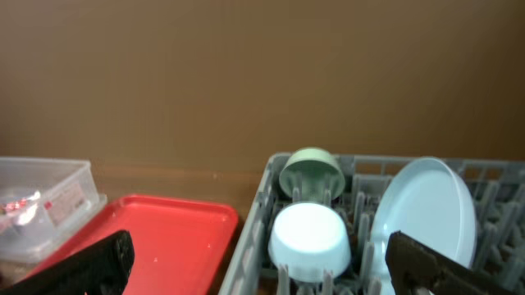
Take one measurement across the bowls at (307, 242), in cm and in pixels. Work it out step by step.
Actual size ≈ 10.7 cm
Edge pixels: (269, 242), (349, 242)
Size in the image = 349 - 269 = 80 px
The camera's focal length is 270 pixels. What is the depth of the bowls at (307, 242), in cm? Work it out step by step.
Depth = focal length · actual size / size in the image = 270 · 10.7 / 80 = 36.1 cm
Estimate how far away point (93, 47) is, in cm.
61.6
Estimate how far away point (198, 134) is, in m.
0.67
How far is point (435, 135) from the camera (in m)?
0.56
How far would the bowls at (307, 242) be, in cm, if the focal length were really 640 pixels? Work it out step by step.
Depth = focal length · actual size / size in the image = 640 · 10.7 / 80 = 85.6 cm
